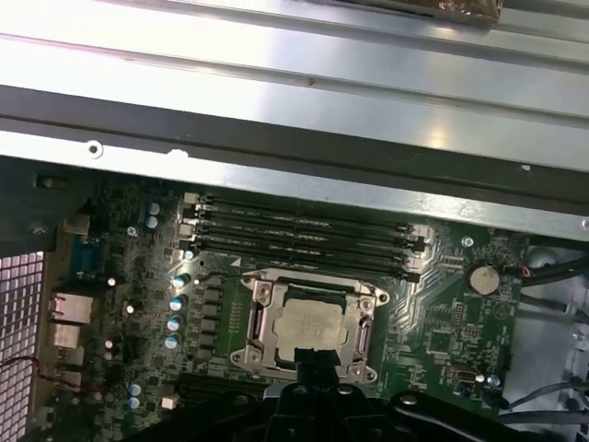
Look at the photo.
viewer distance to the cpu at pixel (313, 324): 24.7cm.
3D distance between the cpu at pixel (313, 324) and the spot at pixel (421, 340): 7.9cm.
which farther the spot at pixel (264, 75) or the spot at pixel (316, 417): The spot at pixel (264, 75).
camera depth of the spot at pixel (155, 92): 26.5cm.
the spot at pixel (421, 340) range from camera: 25.7cm.
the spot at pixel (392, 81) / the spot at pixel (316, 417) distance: 24.5cm.
